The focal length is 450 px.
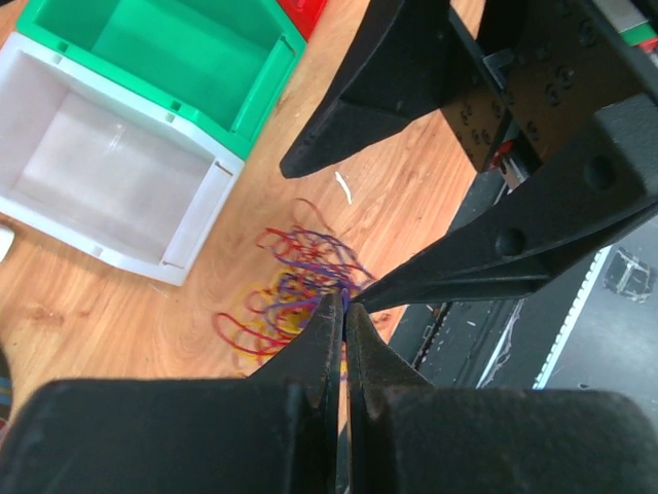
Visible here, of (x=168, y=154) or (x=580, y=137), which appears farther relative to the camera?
(x=168, y=154)

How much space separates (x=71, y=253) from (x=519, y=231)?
1.292ft

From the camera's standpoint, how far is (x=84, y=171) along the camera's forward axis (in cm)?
40.0

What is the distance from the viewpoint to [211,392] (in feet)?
0.11

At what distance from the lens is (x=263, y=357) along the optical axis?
0.41 meters

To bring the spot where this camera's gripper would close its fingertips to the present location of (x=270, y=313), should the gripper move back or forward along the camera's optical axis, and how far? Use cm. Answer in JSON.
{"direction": "forward", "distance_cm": 26.4}

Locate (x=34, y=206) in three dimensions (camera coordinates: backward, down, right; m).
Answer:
(-0.352, -0.032, -0.229)

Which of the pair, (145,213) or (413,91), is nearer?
(413,91)

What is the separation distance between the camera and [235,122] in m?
0.37

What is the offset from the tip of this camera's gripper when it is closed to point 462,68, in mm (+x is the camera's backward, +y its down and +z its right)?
(-16, -87, 45)

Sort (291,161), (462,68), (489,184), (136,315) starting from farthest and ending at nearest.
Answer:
(489,184) → (136,315) → (291,161) → (462,68)

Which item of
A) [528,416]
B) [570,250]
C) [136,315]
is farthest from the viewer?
[136,315]

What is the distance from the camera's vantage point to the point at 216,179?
14.72 inches

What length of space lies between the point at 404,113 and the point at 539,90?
0.07m

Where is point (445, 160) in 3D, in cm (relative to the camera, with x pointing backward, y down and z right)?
(-44.2, -8.7, 11.7)

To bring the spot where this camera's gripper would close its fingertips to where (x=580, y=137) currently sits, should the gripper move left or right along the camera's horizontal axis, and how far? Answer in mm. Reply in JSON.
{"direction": "right", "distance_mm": 51}

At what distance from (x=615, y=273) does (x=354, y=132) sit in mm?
404

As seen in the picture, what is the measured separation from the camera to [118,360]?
1.310 feet

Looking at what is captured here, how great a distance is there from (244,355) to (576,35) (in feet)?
1.22

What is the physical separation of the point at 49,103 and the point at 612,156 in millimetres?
427

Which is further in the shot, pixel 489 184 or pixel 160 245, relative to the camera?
pixel 489 184

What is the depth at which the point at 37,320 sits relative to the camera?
393 millimetres

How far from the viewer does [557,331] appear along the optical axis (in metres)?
0.45

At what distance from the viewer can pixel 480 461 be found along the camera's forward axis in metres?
0.03

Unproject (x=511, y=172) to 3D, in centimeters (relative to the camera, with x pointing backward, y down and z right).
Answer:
(-17.8, -3.0, 7.4)

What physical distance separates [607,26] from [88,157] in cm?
41.2

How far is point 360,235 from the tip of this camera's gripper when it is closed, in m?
0.28
